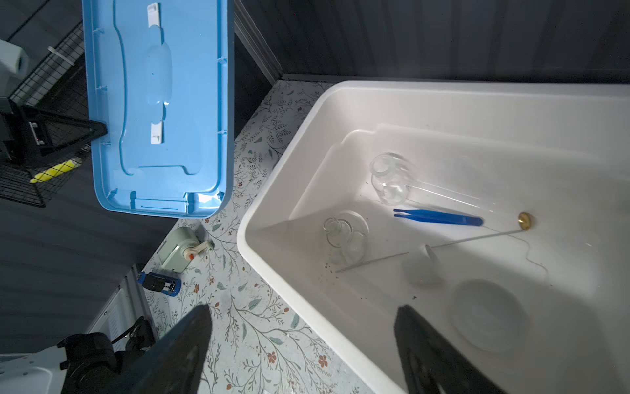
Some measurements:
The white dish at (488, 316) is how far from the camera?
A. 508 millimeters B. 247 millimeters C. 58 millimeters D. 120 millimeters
B

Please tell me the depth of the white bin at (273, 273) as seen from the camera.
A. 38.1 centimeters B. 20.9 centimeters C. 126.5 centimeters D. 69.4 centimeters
B

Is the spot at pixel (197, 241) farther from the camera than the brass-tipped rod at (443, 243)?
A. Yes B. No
A

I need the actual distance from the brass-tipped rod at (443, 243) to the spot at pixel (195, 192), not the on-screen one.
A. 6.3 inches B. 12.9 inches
B

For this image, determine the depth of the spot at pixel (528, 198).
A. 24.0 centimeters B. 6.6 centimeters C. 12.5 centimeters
A

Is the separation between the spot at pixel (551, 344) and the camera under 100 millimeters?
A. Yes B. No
B

